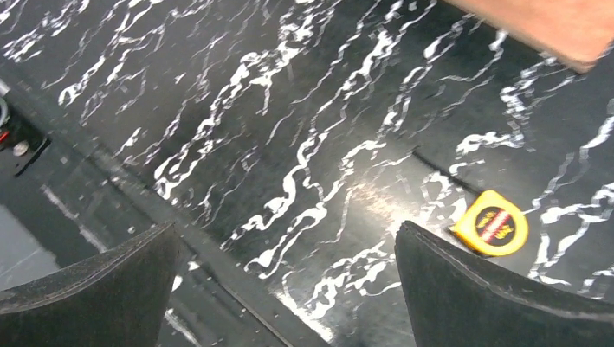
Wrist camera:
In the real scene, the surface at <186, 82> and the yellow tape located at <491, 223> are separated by 40cm, point to point.
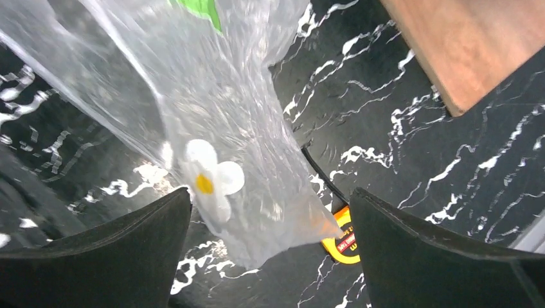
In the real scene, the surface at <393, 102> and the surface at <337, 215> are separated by 15cm, point to point.
